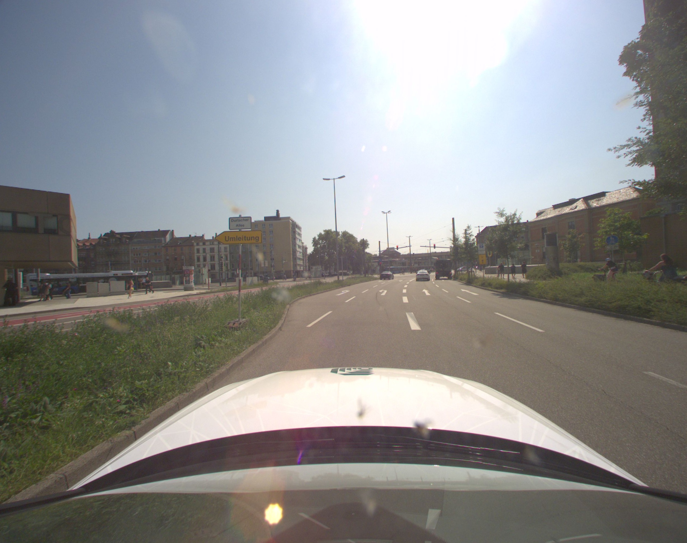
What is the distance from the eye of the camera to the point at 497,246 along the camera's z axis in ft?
55.5

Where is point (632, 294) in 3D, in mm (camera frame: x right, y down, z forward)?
(8457, 713, 7651)

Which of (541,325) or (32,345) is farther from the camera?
(541,325)

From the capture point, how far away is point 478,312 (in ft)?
29.8

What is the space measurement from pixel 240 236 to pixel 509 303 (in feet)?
36.4

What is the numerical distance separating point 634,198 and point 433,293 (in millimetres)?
10280

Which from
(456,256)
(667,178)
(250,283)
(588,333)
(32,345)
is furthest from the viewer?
(456,256)

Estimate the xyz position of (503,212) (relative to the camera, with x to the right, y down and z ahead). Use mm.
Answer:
(10323, -3780, 17129)

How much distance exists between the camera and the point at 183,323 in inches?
232

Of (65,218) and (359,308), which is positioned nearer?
(359,308)

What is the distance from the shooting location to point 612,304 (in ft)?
25.4

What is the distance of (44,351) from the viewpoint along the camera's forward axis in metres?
3.58

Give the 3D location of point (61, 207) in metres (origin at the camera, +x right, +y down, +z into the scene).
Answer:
(-19.82, -4.26, 17.78)

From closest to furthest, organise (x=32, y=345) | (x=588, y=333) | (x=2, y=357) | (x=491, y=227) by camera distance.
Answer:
1. (x=2, y=357)
2. (x=32, y=345)
3. (x=588, y=333)
4. (x=491, y=227)

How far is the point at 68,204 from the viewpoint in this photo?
18.0 metres

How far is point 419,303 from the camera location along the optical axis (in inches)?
480

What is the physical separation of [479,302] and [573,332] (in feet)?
20.0

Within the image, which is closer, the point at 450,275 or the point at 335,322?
the point at 335,322

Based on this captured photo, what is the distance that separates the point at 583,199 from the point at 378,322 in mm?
63241

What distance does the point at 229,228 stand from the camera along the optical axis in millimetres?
6670

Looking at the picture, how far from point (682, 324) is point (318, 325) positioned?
883 cm

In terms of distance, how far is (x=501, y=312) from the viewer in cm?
919

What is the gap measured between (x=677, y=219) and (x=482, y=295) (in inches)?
372
